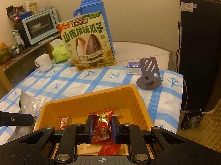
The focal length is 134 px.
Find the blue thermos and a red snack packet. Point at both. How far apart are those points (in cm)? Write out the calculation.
Blue thermos: at (92, 7), depth ≈ 54.4 cm
Red snack packet: at (103, 120), depth ≈ 13.5 cm
Gap in the image plane ≈ 41.1 cm
Depth gap = 54.4 - 13.5 = 40.9 cm
Distance = √(gap in the image plane² + depth gap²) = √(41.1² + 40.9²) = 58.0 cm
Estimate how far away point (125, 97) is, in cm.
37.1
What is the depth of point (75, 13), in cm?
55.2
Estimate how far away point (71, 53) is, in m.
0.582
